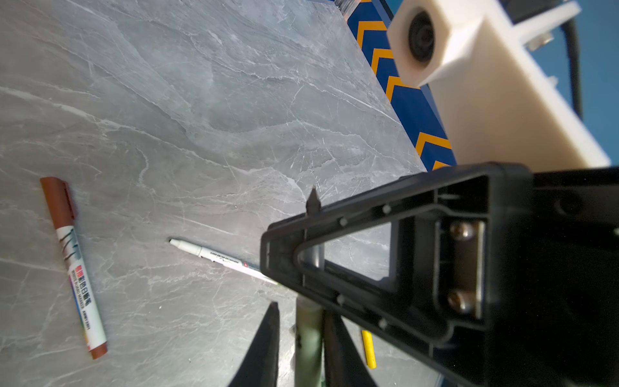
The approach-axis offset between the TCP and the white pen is 110 millimeters.
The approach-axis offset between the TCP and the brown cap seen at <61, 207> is 90 millimeters.
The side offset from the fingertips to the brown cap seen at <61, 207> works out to 198 millimeters left.
